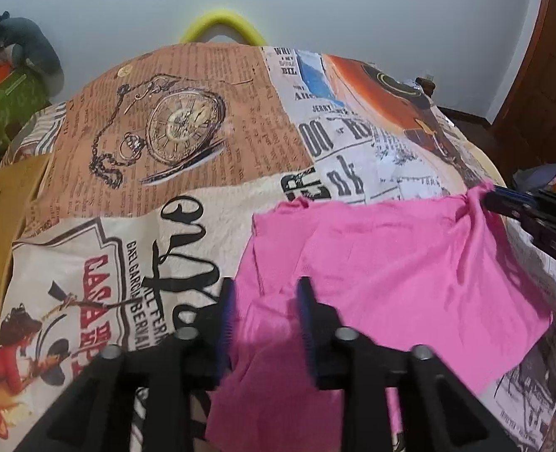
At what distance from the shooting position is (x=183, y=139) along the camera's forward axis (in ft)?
1.071

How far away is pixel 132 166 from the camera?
31.1 centimetres

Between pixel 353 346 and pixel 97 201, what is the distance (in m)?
0.328

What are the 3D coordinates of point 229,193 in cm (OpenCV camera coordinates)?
(-5.1, -3.4, 26.7)

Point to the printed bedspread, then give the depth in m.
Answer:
(183, 131), 0.330 m

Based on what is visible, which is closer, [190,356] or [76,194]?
[190,356]

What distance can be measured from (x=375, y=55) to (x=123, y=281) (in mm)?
1493

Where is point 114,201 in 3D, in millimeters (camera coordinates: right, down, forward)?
(-206, -30, 278)

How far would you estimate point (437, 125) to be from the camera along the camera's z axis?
1.307ft

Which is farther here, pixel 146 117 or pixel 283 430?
pixel 146 117

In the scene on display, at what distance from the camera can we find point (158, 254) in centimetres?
23.1

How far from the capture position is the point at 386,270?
165 mm

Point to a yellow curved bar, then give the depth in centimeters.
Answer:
(222, 16), 82.4 centimeters

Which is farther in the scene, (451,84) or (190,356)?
(451,84)

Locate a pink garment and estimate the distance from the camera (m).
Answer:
(383,286), 0.157 m

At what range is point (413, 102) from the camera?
16.45 inches

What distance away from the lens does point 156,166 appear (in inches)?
12.54

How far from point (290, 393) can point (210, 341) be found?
69 millimetres

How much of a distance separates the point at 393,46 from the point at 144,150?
1.412 m

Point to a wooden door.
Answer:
(550, 77)

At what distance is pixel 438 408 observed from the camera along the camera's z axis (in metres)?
0.044
